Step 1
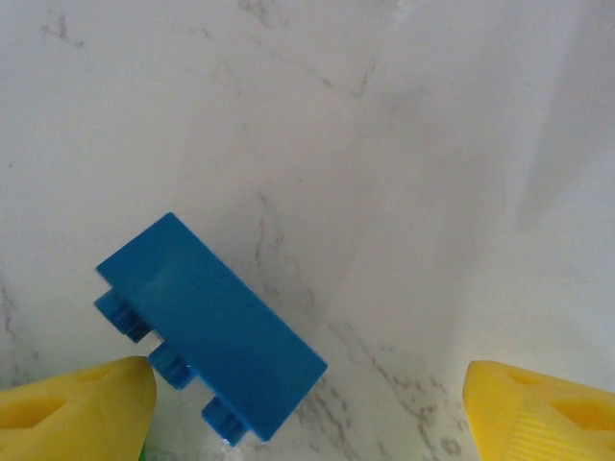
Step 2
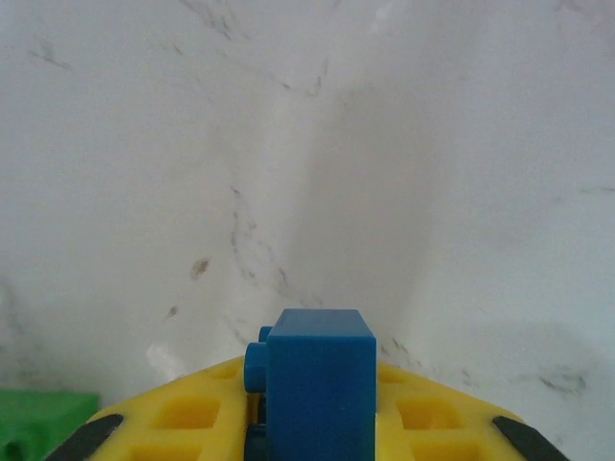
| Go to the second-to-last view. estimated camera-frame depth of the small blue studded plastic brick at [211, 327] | 7.6 centimetres. |
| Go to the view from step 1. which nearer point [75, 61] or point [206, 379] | Point [206, 379]. |
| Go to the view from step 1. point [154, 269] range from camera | 7.7 centimetres. |
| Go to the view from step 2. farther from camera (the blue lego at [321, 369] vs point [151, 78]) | Point [151, 78]. |
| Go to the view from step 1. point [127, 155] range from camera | 11.3 centimetres. |
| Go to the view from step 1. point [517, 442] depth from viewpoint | 7.1 centimetres. |
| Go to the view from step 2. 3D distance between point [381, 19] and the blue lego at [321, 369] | 11.0 centimetres. |
